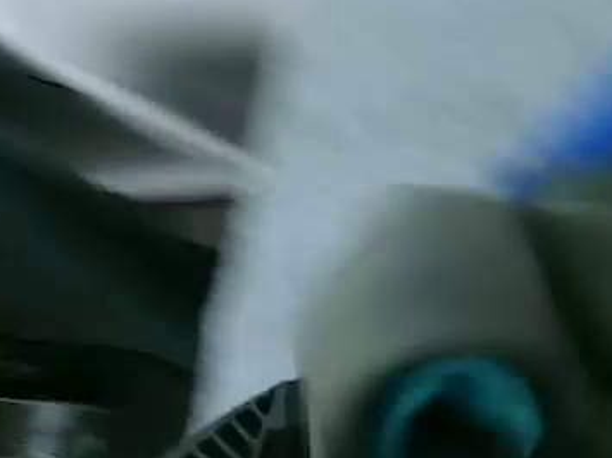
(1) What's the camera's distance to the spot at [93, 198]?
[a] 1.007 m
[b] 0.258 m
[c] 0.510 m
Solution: c
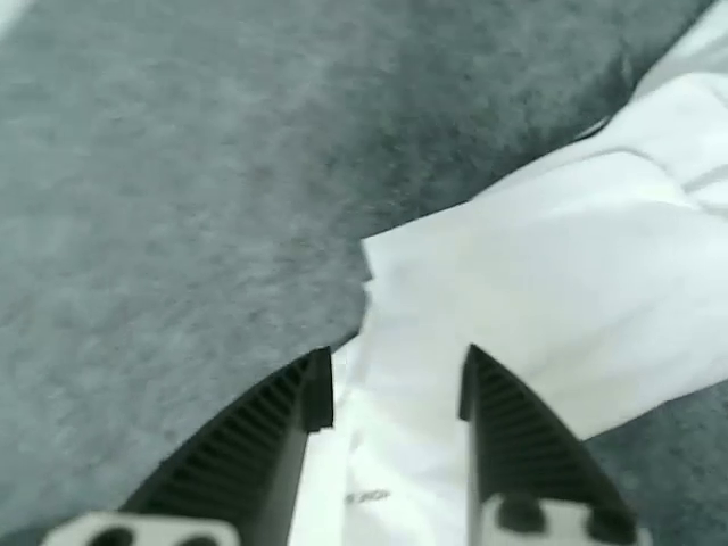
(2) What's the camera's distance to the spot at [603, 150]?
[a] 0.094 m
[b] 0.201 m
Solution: b
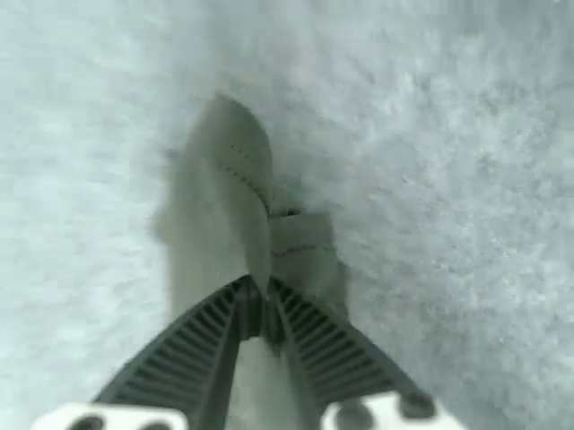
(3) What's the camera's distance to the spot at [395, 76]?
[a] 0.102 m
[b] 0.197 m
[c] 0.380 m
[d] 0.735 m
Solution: b
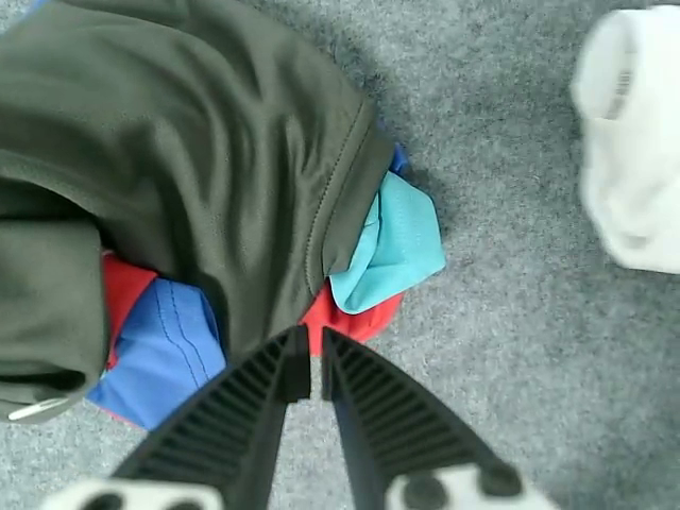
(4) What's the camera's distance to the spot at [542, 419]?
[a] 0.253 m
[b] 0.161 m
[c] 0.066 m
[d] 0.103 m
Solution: a
